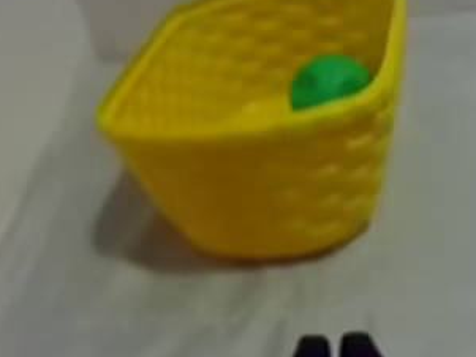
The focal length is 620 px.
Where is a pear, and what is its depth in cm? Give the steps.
Position in the image: (329, 81)
Endpoints: (291, 89), (363, 66)
Size in the image = sqrt((363 - 291)**2 + (89 - 66)**2) = 76 px
True size ~ 6.1 cm
Distance from the camera = focal length * true size / size in the image = 620 * 6.1 / 76 = 49.8 cm
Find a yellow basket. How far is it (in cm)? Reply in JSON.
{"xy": [244, 166], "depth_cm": 34.3}
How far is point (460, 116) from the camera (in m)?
0.503
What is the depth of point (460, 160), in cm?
45.8
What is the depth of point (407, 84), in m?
0.556
